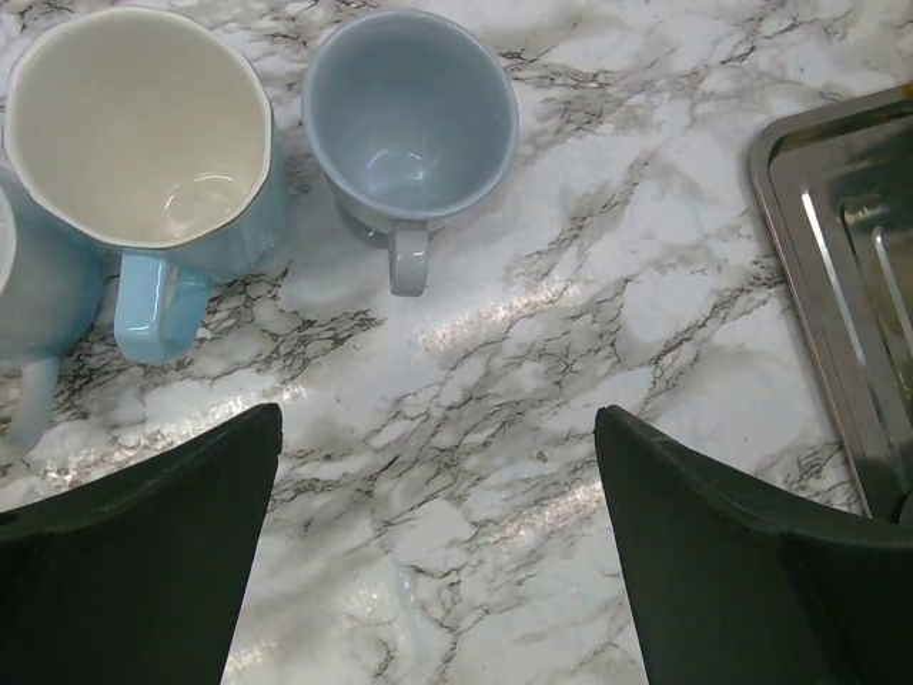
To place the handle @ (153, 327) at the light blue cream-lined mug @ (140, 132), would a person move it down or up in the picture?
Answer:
Up
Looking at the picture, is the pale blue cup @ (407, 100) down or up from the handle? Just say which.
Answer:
Up
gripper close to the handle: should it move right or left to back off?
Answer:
Right
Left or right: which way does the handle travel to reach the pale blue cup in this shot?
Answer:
Right
